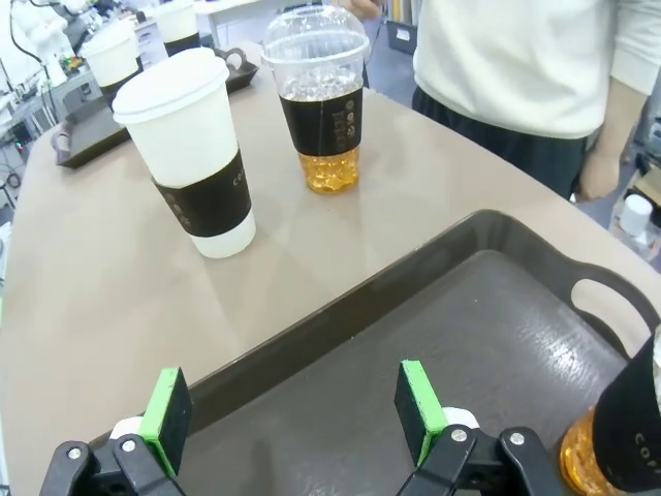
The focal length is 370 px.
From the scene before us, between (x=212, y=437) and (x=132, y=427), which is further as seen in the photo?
(x=212, y=437)

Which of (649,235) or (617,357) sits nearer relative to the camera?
(617,357)

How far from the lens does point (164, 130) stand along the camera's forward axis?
0.221 meters

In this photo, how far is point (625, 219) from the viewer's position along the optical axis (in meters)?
1.296

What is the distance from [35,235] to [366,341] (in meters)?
0.464

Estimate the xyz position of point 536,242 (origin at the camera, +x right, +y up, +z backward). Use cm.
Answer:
(16.3, 1.3, -26.7)

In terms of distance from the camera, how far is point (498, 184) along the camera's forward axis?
0.356 meters

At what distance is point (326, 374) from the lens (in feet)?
0.791

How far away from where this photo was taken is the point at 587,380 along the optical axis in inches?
8.19

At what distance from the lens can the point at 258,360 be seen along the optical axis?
9.10 inches

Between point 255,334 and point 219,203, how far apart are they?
106mm

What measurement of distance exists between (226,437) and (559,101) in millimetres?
525

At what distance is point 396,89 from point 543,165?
2.228 m

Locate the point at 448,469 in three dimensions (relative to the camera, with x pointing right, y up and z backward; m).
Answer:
(0.027, -0.047, -0.072)

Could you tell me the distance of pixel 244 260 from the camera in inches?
12.76

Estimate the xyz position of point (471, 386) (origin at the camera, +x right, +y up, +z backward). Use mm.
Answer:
(92, -83, -222)

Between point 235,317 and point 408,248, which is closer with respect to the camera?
point 235,317

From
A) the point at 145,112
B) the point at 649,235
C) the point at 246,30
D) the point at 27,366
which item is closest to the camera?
the point at 145,112

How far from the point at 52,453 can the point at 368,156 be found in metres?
0.427

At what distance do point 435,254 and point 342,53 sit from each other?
0.170 meters

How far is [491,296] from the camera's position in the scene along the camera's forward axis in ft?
0.872

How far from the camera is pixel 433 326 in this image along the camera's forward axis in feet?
0.842

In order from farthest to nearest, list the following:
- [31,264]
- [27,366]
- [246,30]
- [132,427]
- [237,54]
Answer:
[246,30], [237,54], [31,264], [27,366], [132,427]
